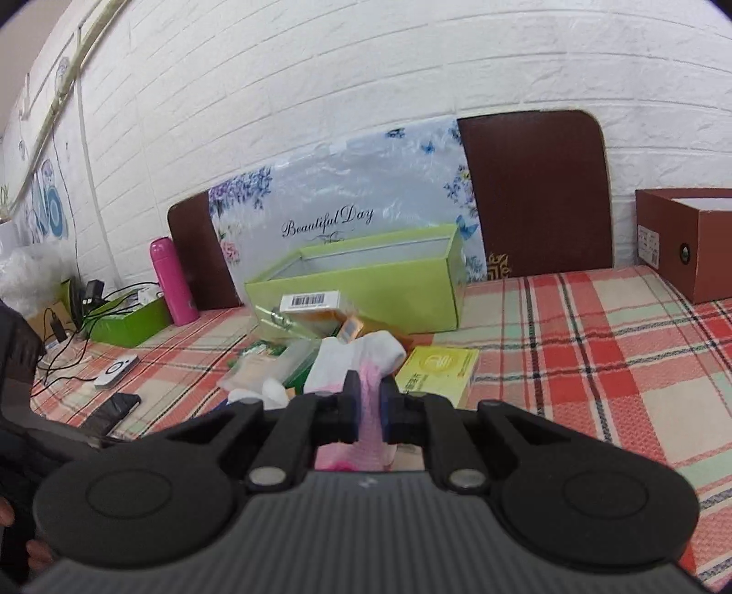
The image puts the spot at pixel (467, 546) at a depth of 4 cm.
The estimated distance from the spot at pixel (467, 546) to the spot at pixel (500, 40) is 55 cm.
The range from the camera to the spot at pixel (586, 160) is 37 cm.
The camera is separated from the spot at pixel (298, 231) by 56 cm.
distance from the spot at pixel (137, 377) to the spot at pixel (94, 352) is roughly 32 cm
